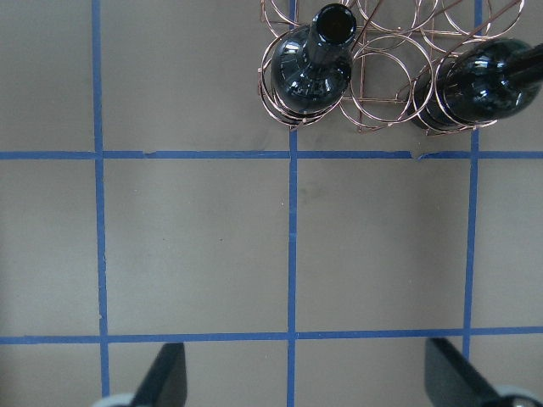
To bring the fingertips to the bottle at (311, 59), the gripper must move 2 cm to the right, 15 cm up and 14 cm forward.
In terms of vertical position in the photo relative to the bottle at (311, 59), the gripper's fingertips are further down.
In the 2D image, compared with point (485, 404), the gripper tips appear higher.
